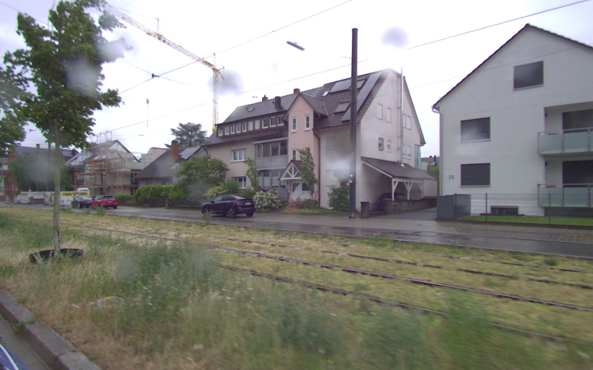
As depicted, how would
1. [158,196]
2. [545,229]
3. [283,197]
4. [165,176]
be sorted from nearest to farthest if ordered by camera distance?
[545,229] → [283,197] → [158,196] → [165,176]

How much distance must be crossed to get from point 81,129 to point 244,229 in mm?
8801

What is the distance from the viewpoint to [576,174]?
2025cm

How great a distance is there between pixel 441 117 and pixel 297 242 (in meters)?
16.8

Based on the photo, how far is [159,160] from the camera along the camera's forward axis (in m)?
51.8

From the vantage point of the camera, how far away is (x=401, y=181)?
86.9 feet

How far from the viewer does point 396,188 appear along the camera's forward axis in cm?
2579

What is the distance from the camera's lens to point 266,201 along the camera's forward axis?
1073 inches

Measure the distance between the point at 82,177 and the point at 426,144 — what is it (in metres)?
55.2

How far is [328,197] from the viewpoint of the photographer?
95.3 ft

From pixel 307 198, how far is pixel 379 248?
19.6m

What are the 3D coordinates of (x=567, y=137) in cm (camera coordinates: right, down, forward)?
(1444, -245, 1899)

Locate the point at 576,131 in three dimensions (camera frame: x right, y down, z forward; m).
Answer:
(15.95, -2.95, 20.30)

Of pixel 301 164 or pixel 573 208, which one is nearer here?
pixel 573 208

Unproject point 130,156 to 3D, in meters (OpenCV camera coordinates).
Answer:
(-28.35, -4.76, 59.61)

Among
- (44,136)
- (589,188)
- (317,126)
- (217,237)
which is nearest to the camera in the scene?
(44,136)

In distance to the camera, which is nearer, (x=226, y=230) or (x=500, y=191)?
(x=226, y=230)

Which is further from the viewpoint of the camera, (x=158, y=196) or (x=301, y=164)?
(x=158, y=196)

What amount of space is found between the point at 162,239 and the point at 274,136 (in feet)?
69.9

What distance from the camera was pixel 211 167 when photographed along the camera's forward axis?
35.3 meters

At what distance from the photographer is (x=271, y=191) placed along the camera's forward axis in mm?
29011

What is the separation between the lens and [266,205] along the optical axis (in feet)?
88.9

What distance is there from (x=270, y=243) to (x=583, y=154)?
18903 mm
